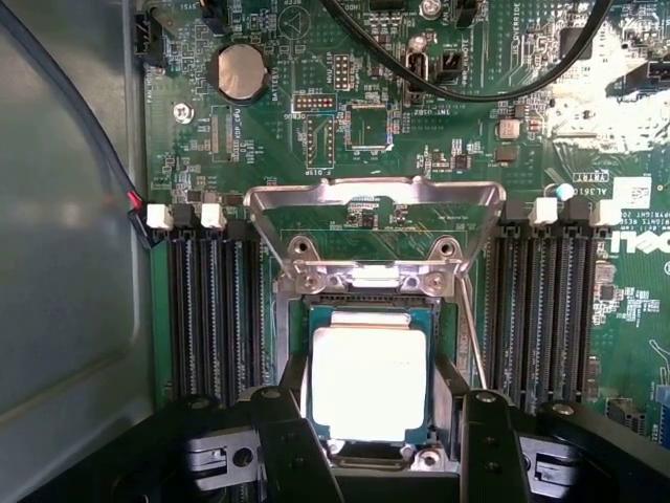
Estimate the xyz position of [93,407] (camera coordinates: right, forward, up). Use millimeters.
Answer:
(-84, 142, -52)

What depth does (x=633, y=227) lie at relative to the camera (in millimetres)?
153

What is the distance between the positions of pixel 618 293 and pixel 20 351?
0.199 m

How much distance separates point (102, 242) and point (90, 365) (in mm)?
42

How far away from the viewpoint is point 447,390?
4.69 inches

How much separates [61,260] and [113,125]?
56 mm

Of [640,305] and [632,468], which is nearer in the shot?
[632,468]

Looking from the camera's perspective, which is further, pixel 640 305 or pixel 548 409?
pixel 640 305

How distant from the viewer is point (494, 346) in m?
0.159

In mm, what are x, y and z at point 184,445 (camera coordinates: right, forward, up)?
(-33, 89, -41)

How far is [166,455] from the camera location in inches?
3.36

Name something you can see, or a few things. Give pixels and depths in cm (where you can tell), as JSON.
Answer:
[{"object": "green motherboard", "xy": [315, 63], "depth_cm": 15.7}, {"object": "socket", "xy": [369, 305], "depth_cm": 15.6}, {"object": "metal load plate", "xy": [374, 190]}]

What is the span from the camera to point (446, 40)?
0.500 ft

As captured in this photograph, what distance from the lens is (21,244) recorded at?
0.362ft

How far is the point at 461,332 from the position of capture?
15.9cm

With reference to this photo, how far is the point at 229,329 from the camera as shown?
0.551ft
